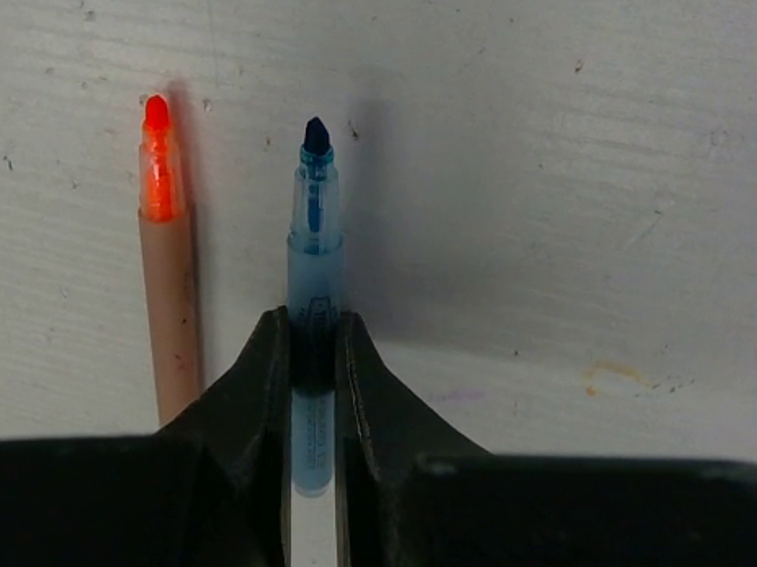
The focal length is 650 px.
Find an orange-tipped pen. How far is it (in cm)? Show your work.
Pixel: (170, 275)
Opposite edges: (142, 262), (191, 257)
Size in pixels = sqrt((191 - 142)^2 + (262 - 257)^2) = 49 px
Real size: about 1.1 cm
Depth = focal length * real size / size in pixels = 650 * 1.1 / 49 = 14.6 cm
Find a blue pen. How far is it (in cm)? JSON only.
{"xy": [314, 232], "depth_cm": 12.5}
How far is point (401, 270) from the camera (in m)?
0.140
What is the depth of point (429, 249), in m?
0.136
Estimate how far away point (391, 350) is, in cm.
15.2
